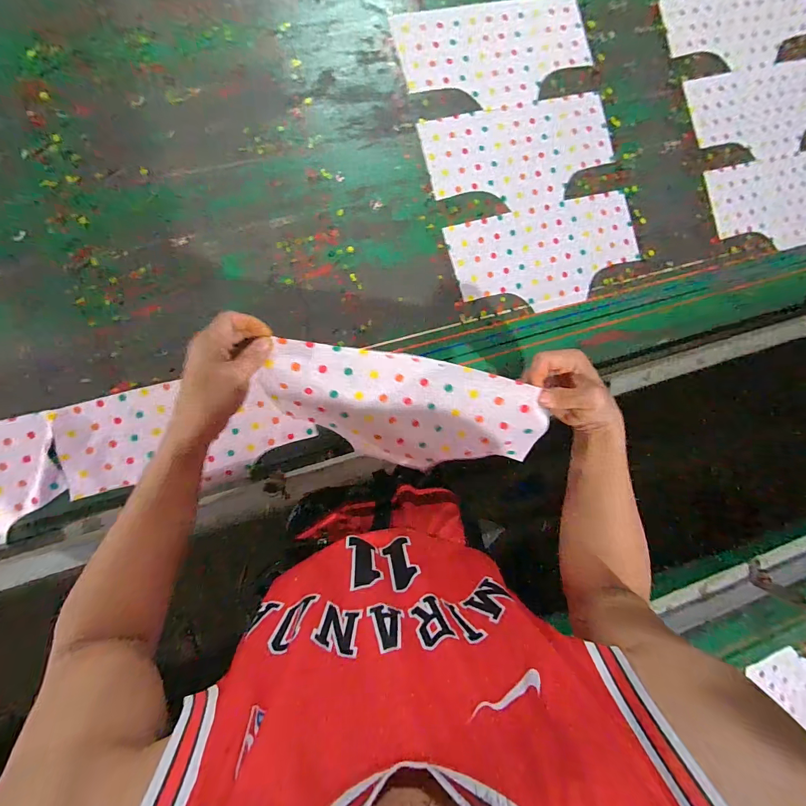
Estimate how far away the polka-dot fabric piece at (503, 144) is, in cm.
62.3
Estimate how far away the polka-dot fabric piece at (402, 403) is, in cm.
45.9
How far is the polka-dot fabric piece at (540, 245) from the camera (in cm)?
62.7
